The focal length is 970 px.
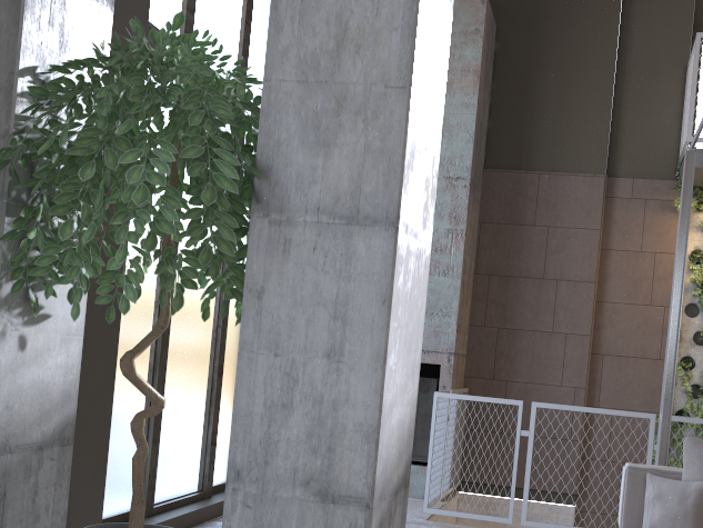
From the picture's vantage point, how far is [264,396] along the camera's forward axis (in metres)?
2.57

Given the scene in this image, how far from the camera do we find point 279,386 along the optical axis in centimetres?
256

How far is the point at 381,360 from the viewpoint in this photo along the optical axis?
250 centimetres

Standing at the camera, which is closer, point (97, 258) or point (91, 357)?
point (97, 258)

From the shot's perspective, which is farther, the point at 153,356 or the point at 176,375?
the point at 176,375

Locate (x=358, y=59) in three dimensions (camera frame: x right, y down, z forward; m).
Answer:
(0.02, -0.53, 2.60)

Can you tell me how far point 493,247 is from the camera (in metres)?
9.44

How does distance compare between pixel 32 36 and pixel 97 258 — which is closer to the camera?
pixel 97 258

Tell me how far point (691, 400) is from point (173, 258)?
748 cm

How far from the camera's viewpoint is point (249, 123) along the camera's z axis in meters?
2.85

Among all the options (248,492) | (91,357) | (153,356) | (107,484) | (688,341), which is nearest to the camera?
(248,492)

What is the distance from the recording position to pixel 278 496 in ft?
8.29

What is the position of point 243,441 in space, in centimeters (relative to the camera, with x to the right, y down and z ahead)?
(-29, 47, 257)

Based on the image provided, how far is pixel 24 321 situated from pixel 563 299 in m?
6.96

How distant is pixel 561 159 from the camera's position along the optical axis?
30.8 ft

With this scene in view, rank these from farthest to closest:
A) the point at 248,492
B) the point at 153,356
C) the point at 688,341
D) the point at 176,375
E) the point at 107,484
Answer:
1. the point at 688,341
2. the point at 176,375
3. the point at 153,356
4. the point at 107,484
5. the point at 248,492

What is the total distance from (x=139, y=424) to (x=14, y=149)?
2.79 ft

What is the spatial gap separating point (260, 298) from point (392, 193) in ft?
1.46

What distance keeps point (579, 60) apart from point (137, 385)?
7.52m

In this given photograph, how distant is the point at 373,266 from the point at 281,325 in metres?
0.29

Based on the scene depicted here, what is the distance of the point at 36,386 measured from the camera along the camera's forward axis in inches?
118

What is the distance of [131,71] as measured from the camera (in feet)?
9.45

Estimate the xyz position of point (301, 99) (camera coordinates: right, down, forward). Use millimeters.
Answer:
(-131, -431, 2630)
